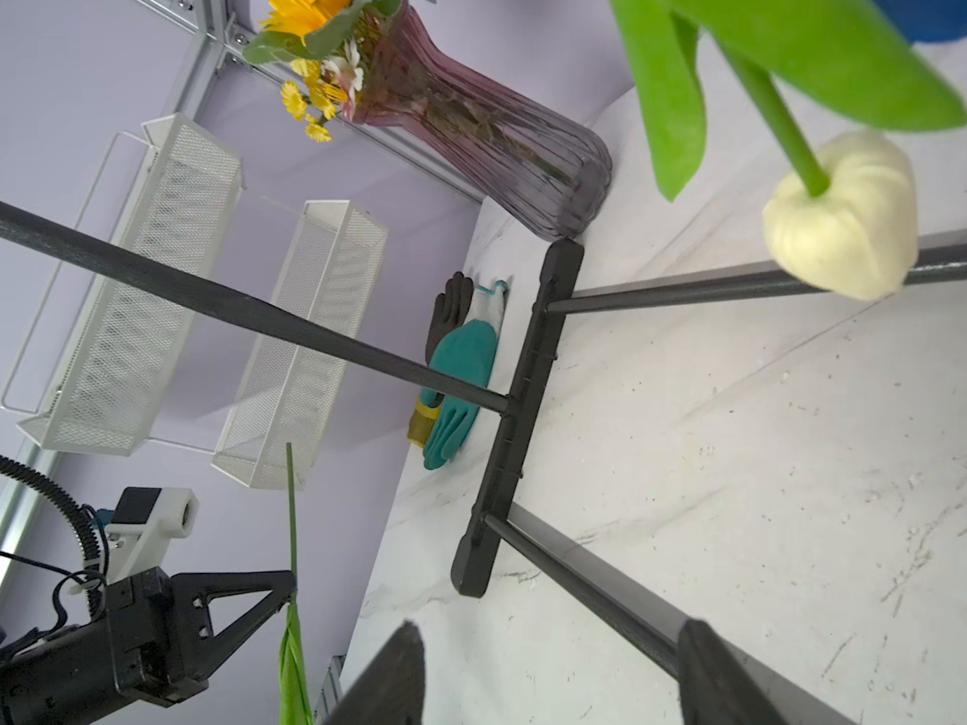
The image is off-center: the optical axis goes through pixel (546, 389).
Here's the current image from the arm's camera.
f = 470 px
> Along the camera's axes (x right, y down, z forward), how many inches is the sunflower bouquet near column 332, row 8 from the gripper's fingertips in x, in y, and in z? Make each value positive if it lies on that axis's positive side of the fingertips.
(-5.3, -10.6, 7.9)
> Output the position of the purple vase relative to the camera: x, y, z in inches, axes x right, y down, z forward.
(-0.6, -7.1, 16.2)
